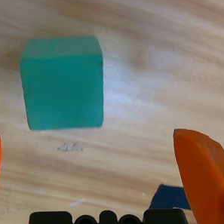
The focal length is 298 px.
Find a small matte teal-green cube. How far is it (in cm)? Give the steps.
Position in the image: (62, 82)
Edge pixels: (22, 85), (102, 81)
Apparent size = sqrt((102 - 22)^2 + (85 - 81)^2) = 80 px
Real size: about 4.0 cm
Distance = focal length * real size / apparent size = 298 * 4.0 / 80 = 14.9 cm
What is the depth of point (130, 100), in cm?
19.6
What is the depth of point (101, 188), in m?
0.23
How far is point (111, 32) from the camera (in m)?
0.17
